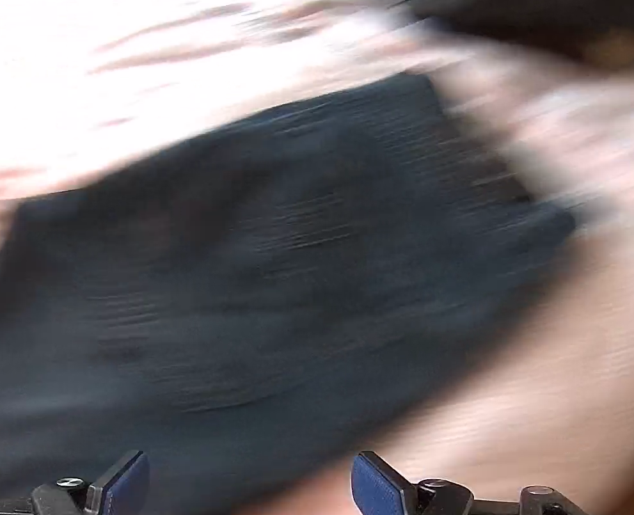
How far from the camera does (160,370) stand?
0.935 ft

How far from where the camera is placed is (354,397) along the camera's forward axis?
247mm

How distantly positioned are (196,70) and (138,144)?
0.149 metres

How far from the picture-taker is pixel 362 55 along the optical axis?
1.657ft

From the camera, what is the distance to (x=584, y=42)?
15.47 inches

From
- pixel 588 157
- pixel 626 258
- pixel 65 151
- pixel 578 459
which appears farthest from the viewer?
pixel 65 151

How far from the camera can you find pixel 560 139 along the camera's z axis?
0.365 m

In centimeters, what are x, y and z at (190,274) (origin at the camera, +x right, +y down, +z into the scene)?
(-8.8, 1.1, 32.7)

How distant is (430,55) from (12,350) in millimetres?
496

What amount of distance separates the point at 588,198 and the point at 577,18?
0.725ft

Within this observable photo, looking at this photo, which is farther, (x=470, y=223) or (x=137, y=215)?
(x=137, y=215)

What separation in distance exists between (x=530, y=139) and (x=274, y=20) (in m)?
0.405

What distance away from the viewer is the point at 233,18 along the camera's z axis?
25.53 inches

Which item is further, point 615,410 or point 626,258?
point 626,258

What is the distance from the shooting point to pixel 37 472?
252 millimetres

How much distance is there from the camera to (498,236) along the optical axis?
0.281 meters

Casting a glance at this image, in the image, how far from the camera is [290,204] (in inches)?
13.34

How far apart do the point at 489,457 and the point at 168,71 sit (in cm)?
57.9

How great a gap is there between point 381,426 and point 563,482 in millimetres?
103

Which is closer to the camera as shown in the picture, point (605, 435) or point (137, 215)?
point (605, 435)

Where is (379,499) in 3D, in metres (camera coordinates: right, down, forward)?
(0.016, 0.056, 0.102)

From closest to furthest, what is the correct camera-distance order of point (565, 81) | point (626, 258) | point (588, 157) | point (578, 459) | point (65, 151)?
point (578, 459)
point (626, 258)
point (588, 157)
point (565, 81)
point (65, 151)

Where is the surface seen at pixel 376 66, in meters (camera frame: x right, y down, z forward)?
(0.068, -0.205, 0.481)
